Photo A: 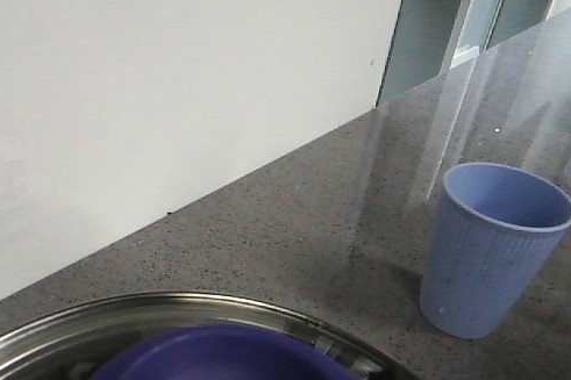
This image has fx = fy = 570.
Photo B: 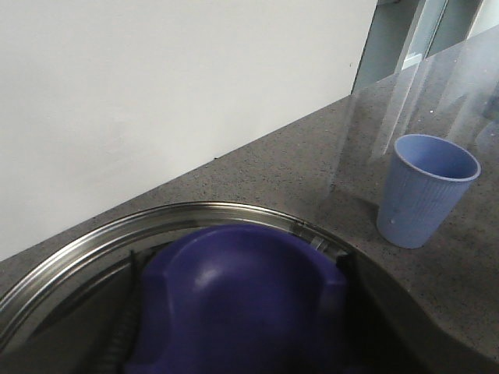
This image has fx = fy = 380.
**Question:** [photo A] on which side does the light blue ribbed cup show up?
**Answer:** right

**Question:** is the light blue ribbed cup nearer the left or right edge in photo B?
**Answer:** right

